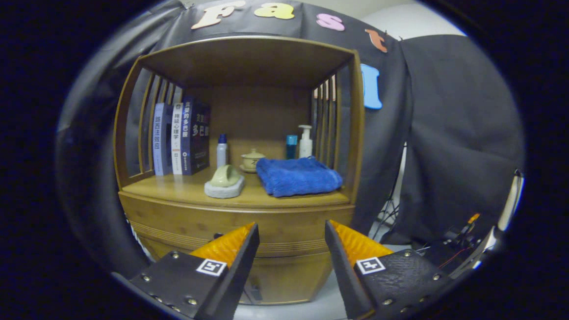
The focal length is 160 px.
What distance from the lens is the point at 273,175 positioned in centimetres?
32.5

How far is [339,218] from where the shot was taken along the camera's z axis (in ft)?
1.00

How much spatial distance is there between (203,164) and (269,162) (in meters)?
0.30

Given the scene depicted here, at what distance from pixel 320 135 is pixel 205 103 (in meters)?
0.44

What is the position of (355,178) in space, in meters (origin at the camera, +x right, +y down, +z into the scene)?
(0.147, 0.043, 0.307)

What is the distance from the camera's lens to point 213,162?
1.979 ft

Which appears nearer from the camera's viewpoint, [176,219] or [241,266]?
[241,266]

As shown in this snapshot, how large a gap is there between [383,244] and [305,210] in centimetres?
127.1

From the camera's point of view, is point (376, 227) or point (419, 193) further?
point (376, 227)

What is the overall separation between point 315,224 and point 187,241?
281 millimetres

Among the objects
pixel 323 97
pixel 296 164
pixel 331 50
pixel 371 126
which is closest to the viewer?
pixel 331 50

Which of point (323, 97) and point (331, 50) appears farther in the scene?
point (323, 97)

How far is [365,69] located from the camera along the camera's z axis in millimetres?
682

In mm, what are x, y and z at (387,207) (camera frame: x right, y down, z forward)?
(799, 425, 1009)

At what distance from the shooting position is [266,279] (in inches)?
11.81

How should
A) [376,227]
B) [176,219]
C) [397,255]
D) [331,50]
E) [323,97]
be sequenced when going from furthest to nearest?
[376,227] → [323,97] → [331,50] → [176,219] → [397,255]

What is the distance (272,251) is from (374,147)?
74.0 centimetres

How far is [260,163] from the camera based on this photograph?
0.41m

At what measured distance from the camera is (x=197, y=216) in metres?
0.26

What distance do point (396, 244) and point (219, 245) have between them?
1.49 metres

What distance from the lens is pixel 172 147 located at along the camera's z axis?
0.41 metres

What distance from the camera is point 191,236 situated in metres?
0.26

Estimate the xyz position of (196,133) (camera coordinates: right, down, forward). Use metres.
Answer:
(-0.291, -0.102, 0.467)
